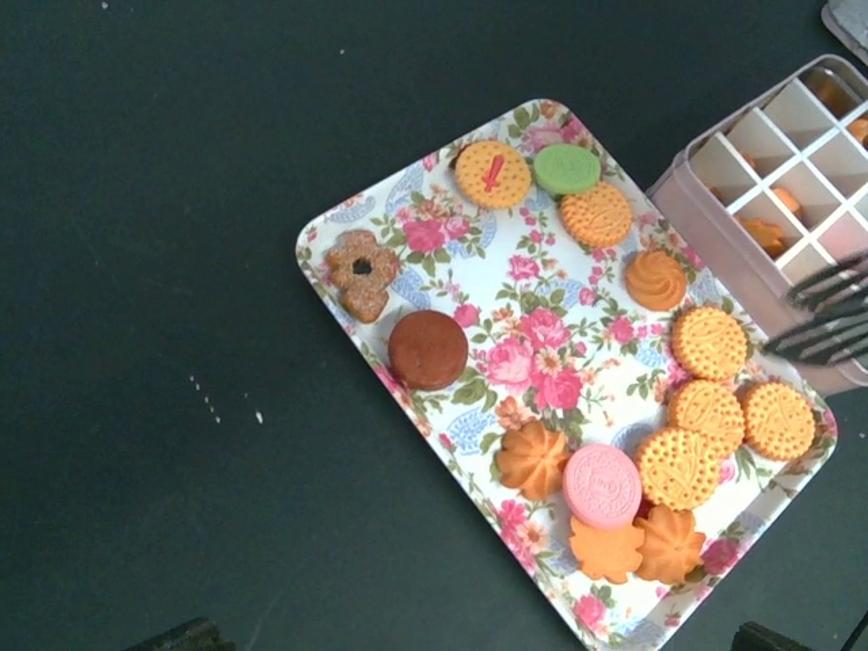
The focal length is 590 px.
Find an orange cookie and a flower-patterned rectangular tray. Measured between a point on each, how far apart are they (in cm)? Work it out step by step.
Orange cookie: at (777, 410), depth ≈ 36.0 cm
Flower-patterned rectangular tray: at (574, 366), depth ≈ 35.4 cm
Gap across the image ≈ 12.9 cm
Depth gap = 36.0 − 35.4 = 0.6 cm
Distance = √(gap across the image² + depth gap²) = √(12.9² + 0.6²) = 12.9 cm
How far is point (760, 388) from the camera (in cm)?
36.3
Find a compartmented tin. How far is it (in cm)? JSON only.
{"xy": [813, 166], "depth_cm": 38.1}
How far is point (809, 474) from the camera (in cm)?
34.7
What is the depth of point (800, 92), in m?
0.40
